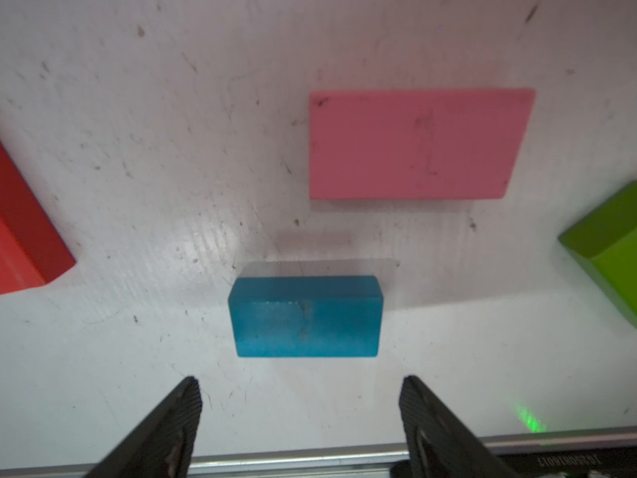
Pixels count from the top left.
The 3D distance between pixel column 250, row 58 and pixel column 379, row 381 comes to 5.7 in.
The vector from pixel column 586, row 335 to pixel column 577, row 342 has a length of 0.2 in.
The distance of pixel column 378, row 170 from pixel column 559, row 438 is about 7.7 in.
